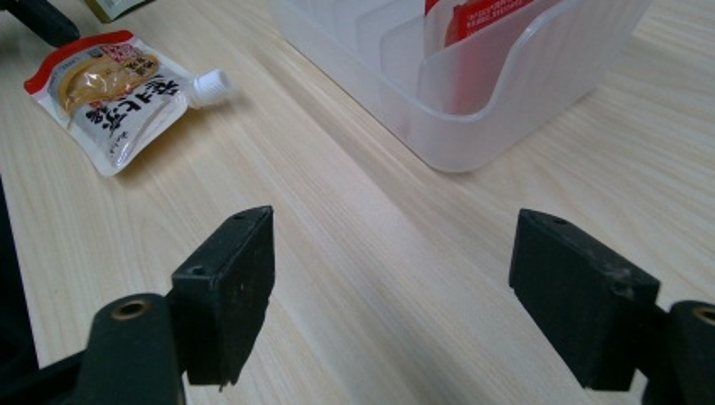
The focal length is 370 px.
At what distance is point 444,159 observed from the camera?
187 millimetres

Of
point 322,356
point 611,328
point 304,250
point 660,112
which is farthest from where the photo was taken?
point 660,112

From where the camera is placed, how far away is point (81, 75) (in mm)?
253

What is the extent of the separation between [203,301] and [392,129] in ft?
0.547

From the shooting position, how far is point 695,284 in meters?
0.156

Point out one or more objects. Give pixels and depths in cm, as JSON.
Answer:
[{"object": "sauce pouch", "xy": [118, 93], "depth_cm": 24.6}]

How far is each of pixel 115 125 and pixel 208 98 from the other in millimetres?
60

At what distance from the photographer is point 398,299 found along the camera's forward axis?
168 millimetres

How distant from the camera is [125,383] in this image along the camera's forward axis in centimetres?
4.8

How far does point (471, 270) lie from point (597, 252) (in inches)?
3.94

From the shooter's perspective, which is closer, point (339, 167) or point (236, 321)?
point (236, 321)

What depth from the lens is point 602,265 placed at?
69mm

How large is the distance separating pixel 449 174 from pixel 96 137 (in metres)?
0.224

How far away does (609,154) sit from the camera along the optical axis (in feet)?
0.650

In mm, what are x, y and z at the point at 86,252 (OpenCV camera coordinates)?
(-151, 28, 203)

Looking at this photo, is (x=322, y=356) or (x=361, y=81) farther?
(x=361, y=81)

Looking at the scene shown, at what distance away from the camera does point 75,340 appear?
0.175 metres

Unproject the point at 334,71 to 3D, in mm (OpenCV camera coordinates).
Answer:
(-15, -85, 239)
